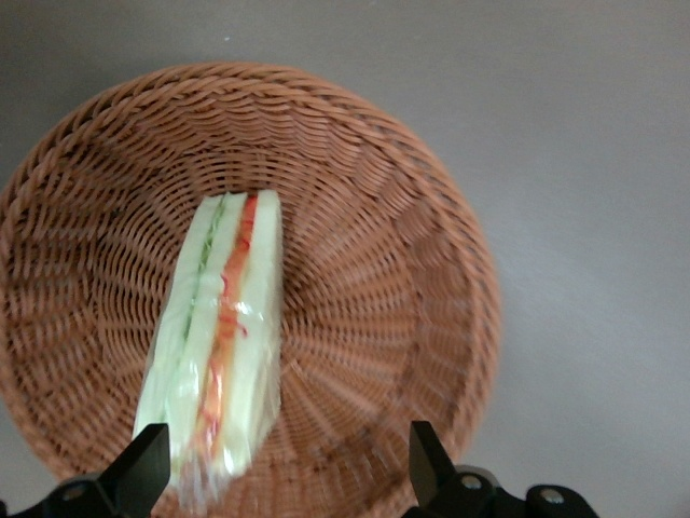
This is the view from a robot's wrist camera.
Question: Determine whether the sandwich at column 221, row 335 or the basket at column 377, row 216 is closer to the camera.
Answer: The sandwich is nearer the lens.

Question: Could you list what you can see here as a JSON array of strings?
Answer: ["wicker basket", "wrapped sandwich", "black gripper fingers", "grey surface"]

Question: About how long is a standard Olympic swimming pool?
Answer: An Olympic swimming pool is 50 metres long.

Question: How far is the spot at column 447, row 336 from where the picture was taken? A rough figure will do.
Answer: 25 cm from the camera.

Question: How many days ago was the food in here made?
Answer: The photo can't show when the food was made, so I can't tell.

Question: Distance, the spot at column 88, row 484 to the basket at column 377, row 216? A rough figure will do.
Answer: I get 20 cm.

Question: How far away does the spot at column 665, row 435 sit from the point where this was shot? A rough figure will do.
Answer: Its depth is about 30 cm.

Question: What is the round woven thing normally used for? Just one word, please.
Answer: Storage

